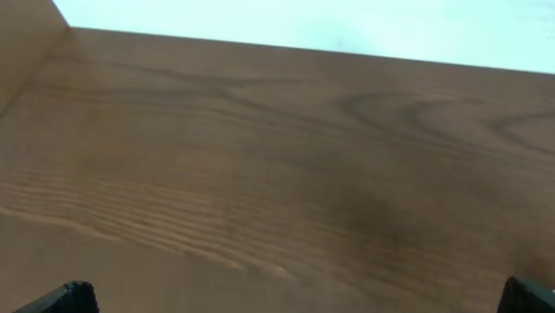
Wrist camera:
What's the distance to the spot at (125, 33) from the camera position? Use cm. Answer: 73.2
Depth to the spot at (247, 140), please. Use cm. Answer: 57.3
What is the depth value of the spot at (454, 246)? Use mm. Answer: 458
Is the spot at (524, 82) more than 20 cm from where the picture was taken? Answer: yes
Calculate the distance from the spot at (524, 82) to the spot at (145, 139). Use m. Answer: 0.529
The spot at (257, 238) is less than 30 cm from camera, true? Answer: no
